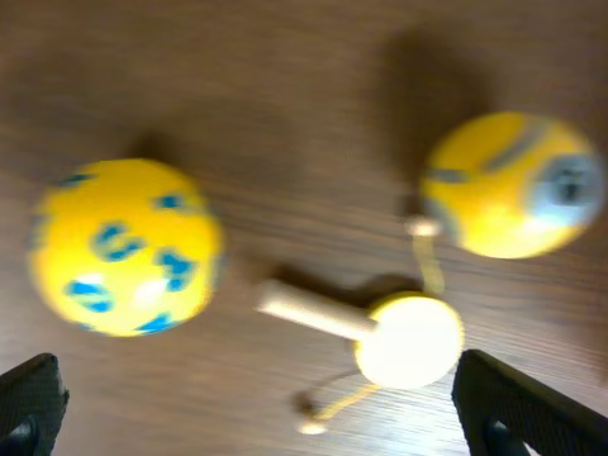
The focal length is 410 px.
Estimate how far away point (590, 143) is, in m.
0.198
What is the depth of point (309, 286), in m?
0.201
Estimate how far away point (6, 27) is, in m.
0.168
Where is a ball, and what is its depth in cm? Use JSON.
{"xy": [126, 248], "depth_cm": 12.5}
